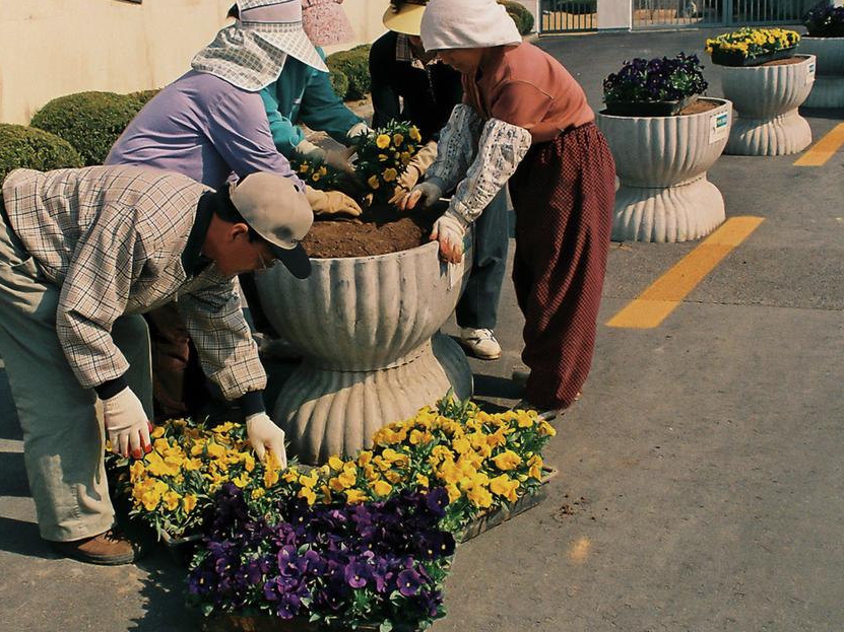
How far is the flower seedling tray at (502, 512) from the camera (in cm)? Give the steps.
Opposite edges: (459, 542), (556, 471)
Real size ≈ 39.9 cm
Apparent size = √((556 - 459)² + (542 - 471)²) = 120 px
Focal length ≈ 1130 px
Depth = focal length × real size / apparent size = 1130 × 39.9 / 120 = 375.7 cm
